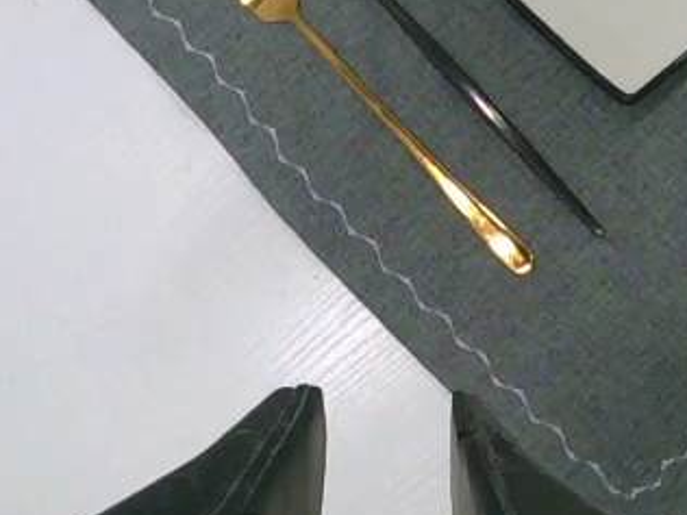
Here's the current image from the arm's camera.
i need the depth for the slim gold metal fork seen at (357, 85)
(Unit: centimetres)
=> 37.2 centimeters.
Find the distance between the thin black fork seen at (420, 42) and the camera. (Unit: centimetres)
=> 36.2 centimeters.
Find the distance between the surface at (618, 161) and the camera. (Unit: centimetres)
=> 34.5 centimeters.
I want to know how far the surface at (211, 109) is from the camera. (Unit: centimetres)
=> 39.0 centimeters.
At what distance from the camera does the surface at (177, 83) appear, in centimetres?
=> 39.5 centimeters.
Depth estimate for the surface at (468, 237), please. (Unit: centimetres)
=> 36.0 centimeters.
